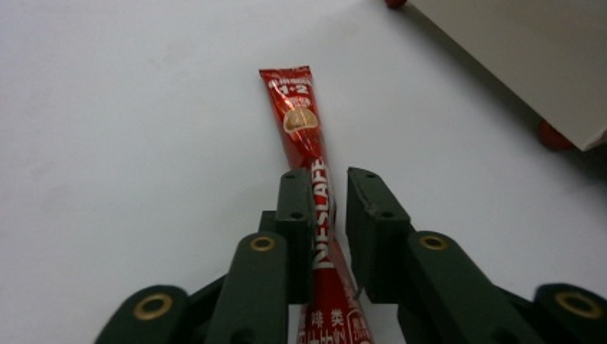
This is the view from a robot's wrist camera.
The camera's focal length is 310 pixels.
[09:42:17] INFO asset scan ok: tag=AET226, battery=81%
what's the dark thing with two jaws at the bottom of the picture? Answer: a robot gripper
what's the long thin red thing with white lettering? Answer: it's a nescafe coffee sachet.
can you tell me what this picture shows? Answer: a dark two-fingered gripper is over a red nescafe stick packet lying on a white surface, with the corner of a pale board-like object at the top right.
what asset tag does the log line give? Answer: the asset tag is AET226.
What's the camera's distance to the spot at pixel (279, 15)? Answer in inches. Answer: Approx. 7.7 inches.
